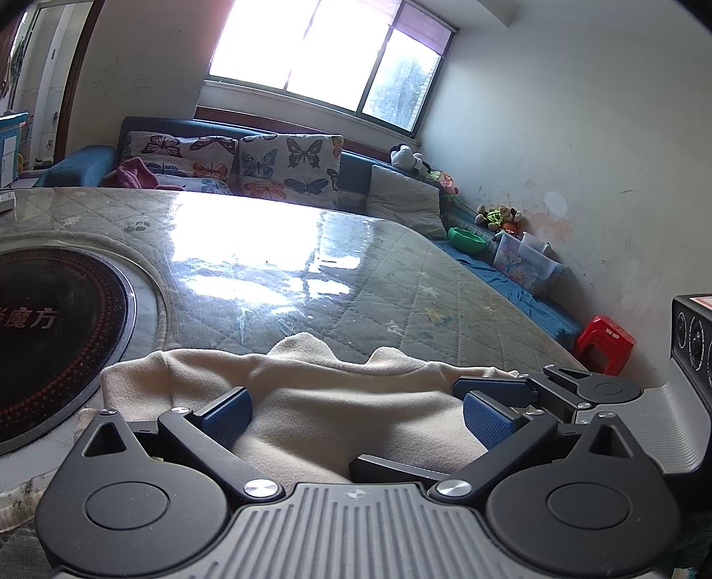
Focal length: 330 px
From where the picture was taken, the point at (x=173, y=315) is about 21 cm away.
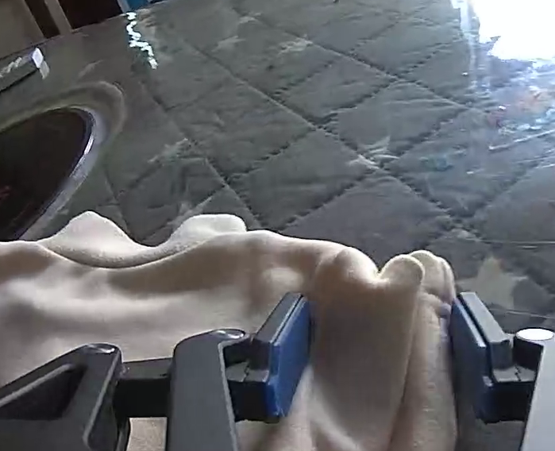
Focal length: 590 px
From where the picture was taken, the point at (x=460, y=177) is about 22 cm away.
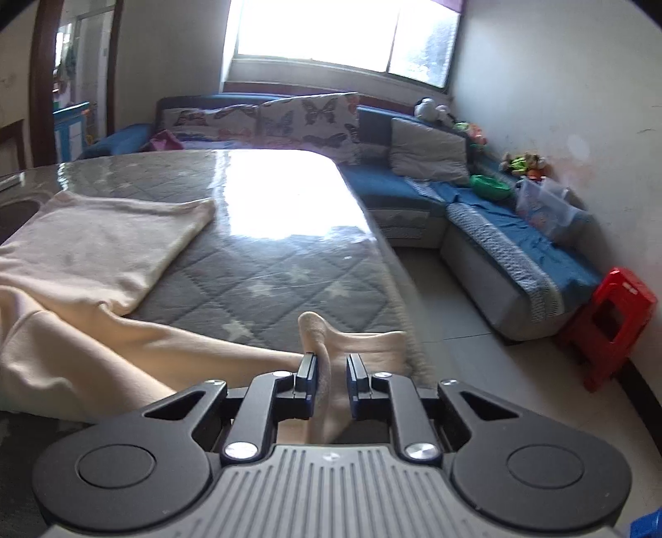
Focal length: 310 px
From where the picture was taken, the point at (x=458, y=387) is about 8 cm away.
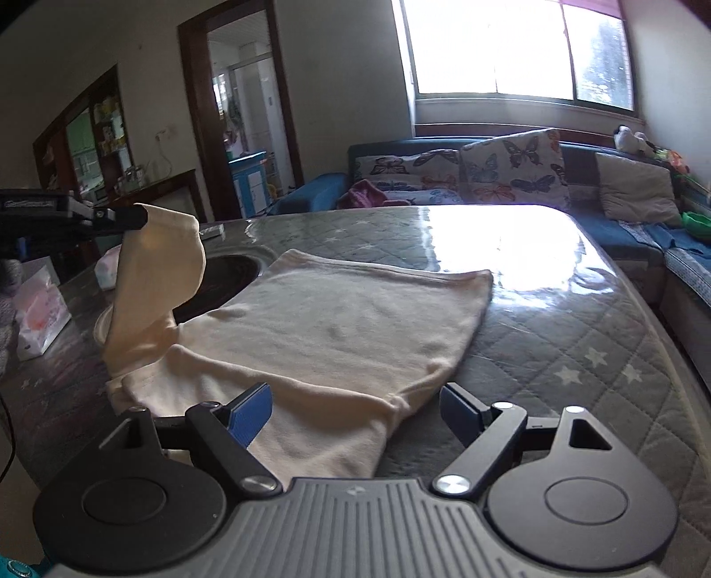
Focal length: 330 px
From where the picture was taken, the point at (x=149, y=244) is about 21 cm away.
